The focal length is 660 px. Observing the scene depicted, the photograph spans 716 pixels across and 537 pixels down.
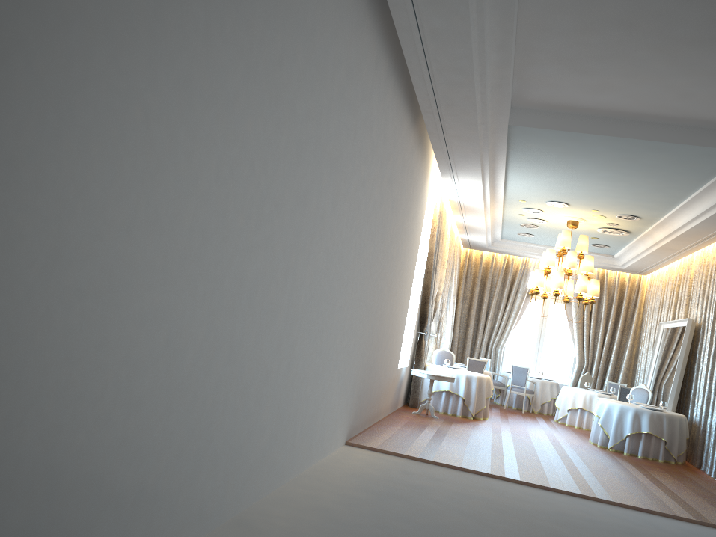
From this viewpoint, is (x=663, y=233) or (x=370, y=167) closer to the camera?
(x=370, y=167)

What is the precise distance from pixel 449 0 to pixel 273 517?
4152mm

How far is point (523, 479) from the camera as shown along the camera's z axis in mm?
7521

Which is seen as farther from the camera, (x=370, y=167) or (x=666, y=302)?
(x=666, y=302)

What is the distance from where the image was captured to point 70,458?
8.51ft

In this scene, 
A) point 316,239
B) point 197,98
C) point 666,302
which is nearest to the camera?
point 197,98

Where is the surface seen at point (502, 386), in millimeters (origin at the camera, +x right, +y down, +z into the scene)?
(3678, 3000, 16925)

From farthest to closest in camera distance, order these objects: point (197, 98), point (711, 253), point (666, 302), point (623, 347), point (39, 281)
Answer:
point (623, 347) > point (666, 302) > point (711, 253) > point (197, 98) > point (39, 281)

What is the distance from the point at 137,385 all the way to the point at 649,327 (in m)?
16.2

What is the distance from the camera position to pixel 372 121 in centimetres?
661

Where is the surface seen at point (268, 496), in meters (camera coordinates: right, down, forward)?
(-0.69, 1.76, 5.14)

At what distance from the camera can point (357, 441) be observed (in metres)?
8.01

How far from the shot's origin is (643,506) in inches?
285

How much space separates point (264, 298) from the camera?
14.5 ft

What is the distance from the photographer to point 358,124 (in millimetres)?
6081

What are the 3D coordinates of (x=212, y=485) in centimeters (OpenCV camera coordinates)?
(-89, 132, 404)

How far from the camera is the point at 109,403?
280 centimetres

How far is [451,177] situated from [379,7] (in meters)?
5.17

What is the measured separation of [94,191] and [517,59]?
589 centimetres

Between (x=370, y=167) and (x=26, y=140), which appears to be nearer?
(x=26, y=140)

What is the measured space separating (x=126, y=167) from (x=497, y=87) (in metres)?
5.62

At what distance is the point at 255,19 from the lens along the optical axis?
3.57 meters

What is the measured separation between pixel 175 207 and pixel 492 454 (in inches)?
276
